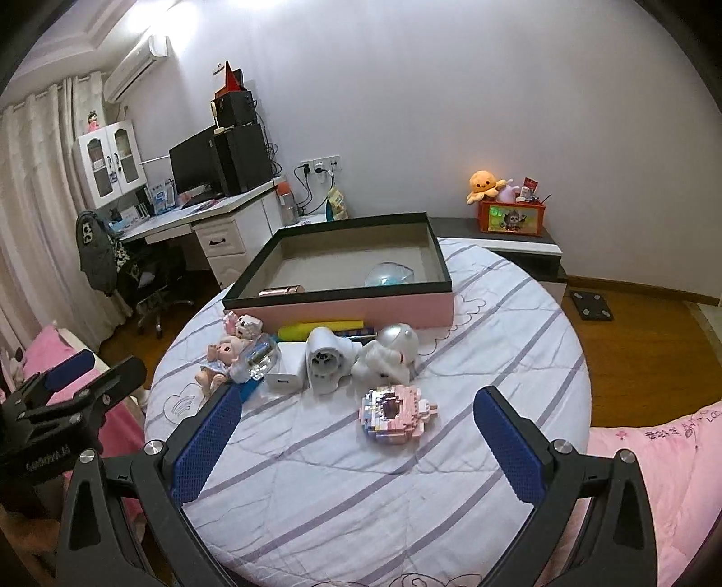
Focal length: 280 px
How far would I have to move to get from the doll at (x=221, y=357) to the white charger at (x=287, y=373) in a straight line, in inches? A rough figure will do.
~3 in.
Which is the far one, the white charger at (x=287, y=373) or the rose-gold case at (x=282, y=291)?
The rose-gold case.
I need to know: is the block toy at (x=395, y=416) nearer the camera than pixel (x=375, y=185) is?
Yes.
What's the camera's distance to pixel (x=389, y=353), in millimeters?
~233 mm.
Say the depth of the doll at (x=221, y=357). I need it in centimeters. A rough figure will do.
~28 cm.
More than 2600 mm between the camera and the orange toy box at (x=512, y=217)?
No.
